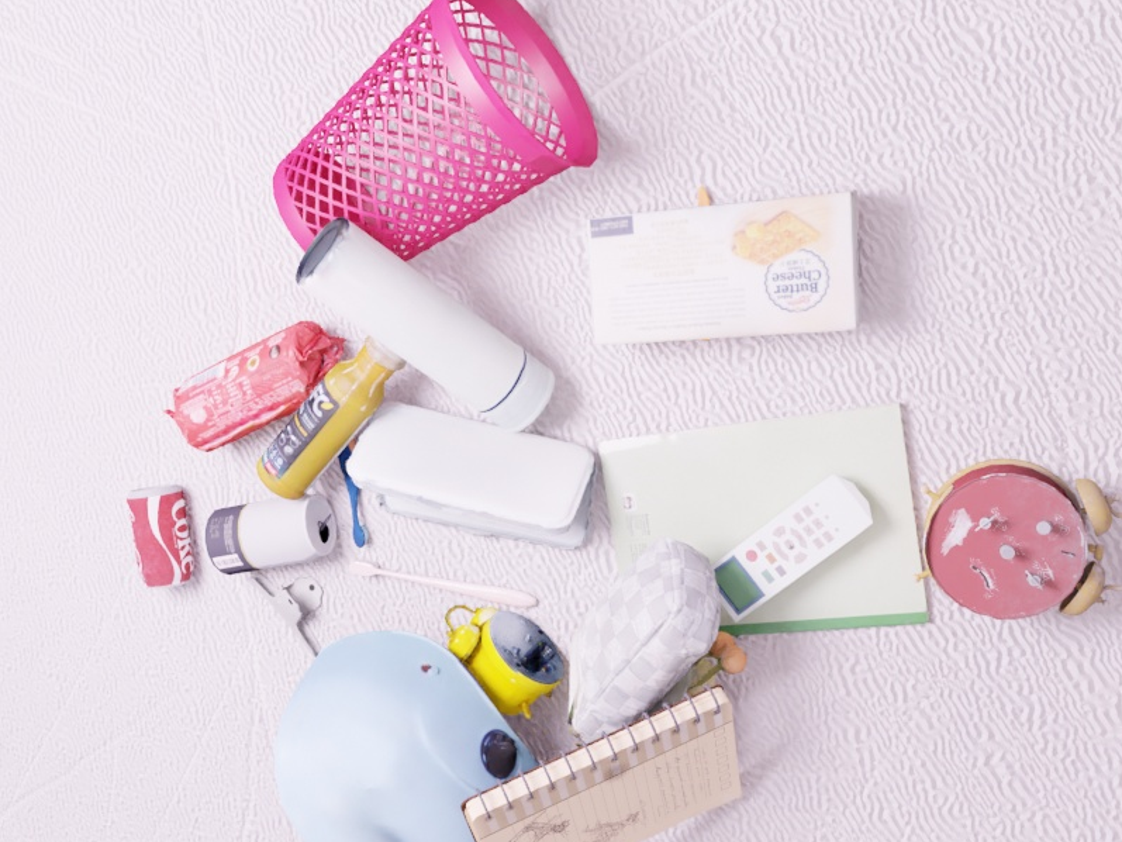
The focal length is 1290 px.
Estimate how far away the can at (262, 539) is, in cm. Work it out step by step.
Opposite edges: (205, 544), (336, 524)
Physical size parallel to the image plane ~ 12.4 cm
Size in the image = sqrt((336 - 205)**2 + (544 - 524)**2) = 133 px
Distance from the camera = focal length * physical size / size in the image = 1290 * 12.4 / 133 = 120.3 cm
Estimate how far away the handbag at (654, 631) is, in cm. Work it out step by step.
Opposite edges: (713, 571), (568, 718)
Physical size parallel to the image plane ~ 16.8 cm
Size in the image = sqrt((713 - 568)**2 + (718 - 571)**2) = 206 px
Distance from the camera = focal length * physical size / size in the image = 1290 * 16.8 / 206 = 105.2 cm
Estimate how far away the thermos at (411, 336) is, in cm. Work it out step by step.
Opposite edges: (310, 244), (541, 413)
Physical size parallel to the image plane ~ 23.4 cm
Size in the image = sqrt((541 - 310)**2 + (413 - 244)**2) = 286 px
Distance from the camera = focal length * physical size / size in the image = 1290 * 23.4 / 286 = 105.5 cm
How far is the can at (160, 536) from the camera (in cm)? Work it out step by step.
Opposite edges: (154, 487), (171, 585)
Physical size parallel to the image plane ~ 9.8 cm
Size in the image = sqrt((171 - 154)**2 + (585 - 487)**2) = 99 px
Distance from the camera = focal length * physical size / size in the image = 1290 * 9.8 / 99 = 127.7 cm
